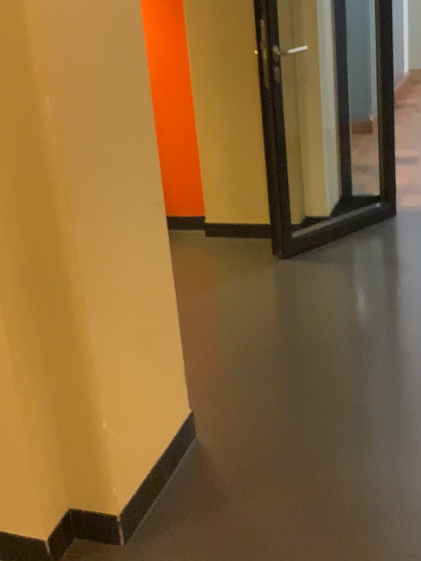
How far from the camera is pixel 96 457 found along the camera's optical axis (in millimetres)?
2076

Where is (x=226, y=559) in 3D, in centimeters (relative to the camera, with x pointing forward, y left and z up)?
(204, -4, -71)

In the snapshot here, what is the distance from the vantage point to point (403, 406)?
2.62 meters

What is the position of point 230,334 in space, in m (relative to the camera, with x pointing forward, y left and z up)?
(3.26, -0.08, -0.22)

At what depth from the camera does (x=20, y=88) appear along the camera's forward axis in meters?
1.71

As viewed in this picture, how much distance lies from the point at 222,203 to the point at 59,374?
2569 mm

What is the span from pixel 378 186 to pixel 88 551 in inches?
116

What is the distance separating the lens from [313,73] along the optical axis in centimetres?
414

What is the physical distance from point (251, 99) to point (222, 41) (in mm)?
342

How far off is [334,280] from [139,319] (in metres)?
1.70

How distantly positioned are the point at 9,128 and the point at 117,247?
466mm

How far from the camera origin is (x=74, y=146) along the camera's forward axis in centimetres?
182

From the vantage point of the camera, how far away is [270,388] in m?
2.82

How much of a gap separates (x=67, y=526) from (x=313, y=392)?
1.01 metres

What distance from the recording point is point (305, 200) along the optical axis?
4338 mm

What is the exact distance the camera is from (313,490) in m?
2.27

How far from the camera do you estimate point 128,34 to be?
2.06m

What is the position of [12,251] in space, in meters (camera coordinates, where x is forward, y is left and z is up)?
(1.84, 0.47, 0.07)
